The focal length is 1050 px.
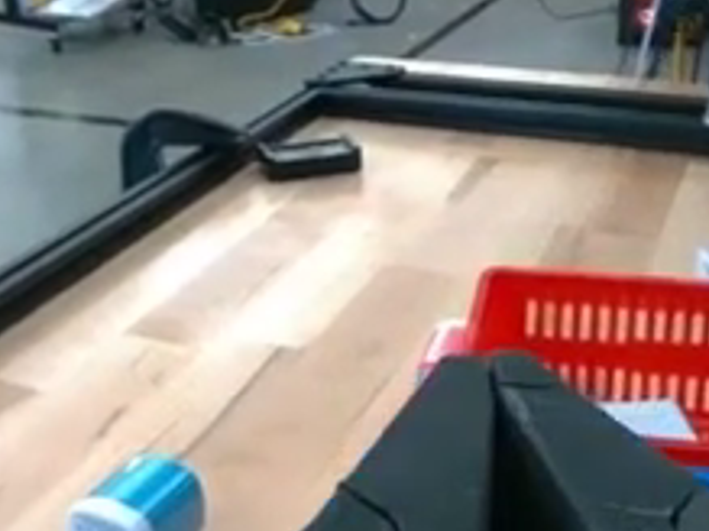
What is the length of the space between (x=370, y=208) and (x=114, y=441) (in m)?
0.252

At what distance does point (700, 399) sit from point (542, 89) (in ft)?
1.356

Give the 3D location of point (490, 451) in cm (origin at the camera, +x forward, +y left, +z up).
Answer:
(8.3, -1.1, -1.4)

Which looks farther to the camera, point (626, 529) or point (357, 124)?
point (357, 124)

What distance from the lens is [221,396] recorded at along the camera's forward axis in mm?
443

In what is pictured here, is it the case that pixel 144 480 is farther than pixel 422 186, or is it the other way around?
pixel 422 186

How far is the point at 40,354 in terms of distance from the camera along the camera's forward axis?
479mm

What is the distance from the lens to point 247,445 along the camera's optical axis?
411mm

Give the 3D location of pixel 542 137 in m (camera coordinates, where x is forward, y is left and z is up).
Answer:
(0.726, -0.132, 0.090)

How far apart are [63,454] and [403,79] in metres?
0.482

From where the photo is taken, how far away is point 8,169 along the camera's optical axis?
3.038m

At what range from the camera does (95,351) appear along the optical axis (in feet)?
1.576

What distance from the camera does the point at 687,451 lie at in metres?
0.301

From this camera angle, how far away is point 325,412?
0.430m

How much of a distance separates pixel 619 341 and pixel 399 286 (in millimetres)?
148

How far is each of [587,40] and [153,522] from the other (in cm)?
360.1

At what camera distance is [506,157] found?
2.283 ft

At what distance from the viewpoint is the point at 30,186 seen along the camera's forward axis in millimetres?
2927

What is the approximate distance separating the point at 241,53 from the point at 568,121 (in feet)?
11.241

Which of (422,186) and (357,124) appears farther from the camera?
(357,124)

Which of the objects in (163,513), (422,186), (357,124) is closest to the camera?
(163,513)

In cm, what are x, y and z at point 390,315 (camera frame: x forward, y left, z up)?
(50.4, -1.8, -2.3)

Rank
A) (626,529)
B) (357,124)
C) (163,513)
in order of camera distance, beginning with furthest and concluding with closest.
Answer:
1. (357,124)
2. (163,513)
3. (626,529)
